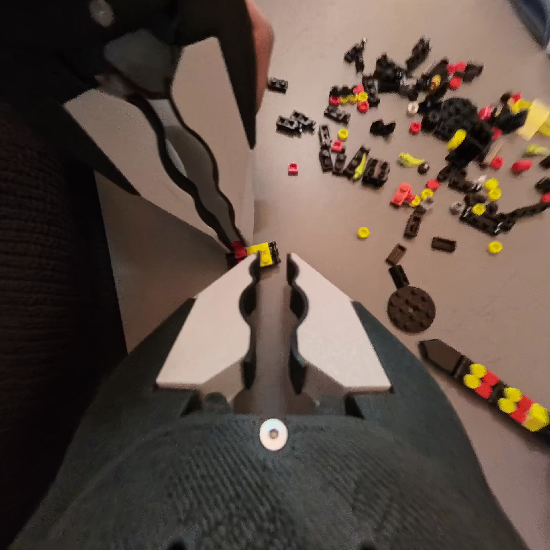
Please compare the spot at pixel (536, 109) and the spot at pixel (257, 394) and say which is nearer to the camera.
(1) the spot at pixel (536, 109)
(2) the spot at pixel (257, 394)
2
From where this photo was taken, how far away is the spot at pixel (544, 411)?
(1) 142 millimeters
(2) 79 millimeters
1
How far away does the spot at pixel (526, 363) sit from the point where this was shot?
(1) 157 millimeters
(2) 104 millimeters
1
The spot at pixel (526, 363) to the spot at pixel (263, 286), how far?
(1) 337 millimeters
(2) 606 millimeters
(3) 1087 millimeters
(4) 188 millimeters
4
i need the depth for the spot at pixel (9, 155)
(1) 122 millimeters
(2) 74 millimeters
1
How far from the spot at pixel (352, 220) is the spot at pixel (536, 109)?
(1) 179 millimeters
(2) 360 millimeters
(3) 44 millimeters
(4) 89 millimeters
1
